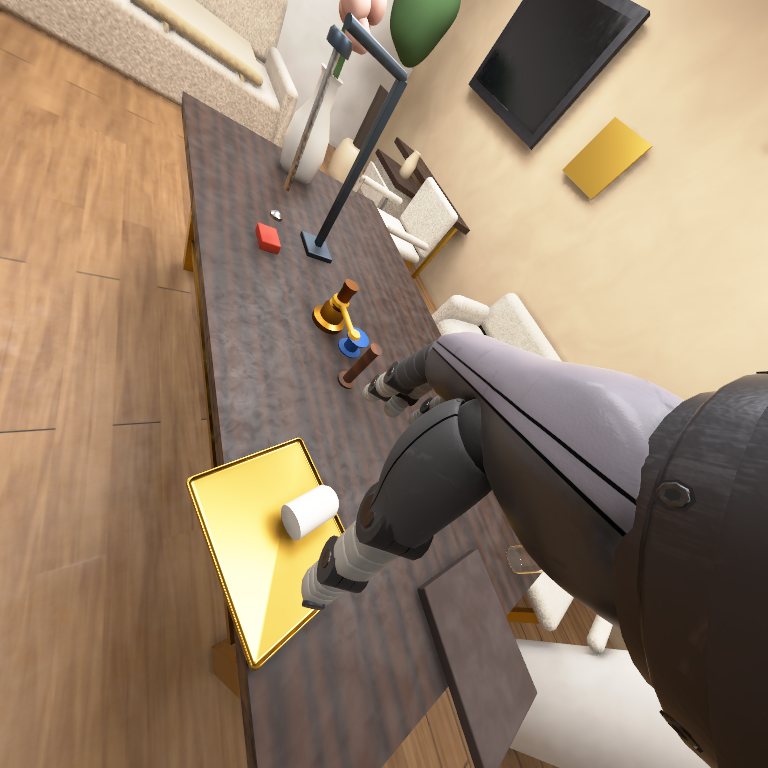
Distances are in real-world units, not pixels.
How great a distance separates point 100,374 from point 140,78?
2.638 meters

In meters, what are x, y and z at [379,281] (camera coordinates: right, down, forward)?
(-0.020, -0.455, 1.228)

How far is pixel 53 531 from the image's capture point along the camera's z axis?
834mm

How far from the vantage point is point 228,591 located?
426 millimetres

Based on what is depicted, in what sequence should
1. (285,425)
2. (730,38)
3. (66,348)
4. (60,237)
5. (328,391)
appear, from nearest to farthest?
1. (285,425)
2. (328,391)
3. (66,348)
4. (60,237)
5. (730,38)

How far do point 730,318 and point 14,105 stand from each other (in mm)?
4212

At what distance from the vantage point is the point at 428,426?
80mm

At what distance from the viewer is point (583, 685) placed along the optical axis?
3.480ft

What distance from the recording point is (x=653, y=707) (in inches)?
35.67

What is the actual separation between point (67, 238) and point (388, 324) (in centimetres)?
155.7

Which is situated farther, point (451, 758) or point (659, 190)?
point (659, 190)

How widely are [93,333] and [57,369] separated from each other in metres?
0.200

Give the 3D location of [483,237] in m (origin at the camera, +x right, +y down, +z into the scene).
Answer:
(1.046, -1.540, 2.906)

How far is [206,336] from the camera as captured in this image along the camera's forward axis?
2.151ft

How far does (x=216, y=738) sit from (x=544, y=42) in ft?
15.376

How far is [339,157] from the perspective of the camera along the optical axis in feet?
11.105

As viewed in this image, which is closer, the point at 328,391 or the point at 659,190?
the point at 328,391

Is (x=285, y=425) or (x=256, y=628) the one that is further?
(x=285, y=425)

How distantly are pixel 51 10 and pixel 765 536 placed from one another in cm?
368.9

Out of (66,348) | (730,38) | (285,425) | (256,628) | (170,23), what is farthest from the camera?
(170,23)

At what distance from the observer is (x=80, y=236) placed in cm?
131.8

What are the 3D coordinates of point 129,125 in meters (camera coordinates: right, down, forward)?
(-1.730, -1.758, 1.879)

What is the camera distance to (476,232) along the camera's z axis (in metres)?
2.966
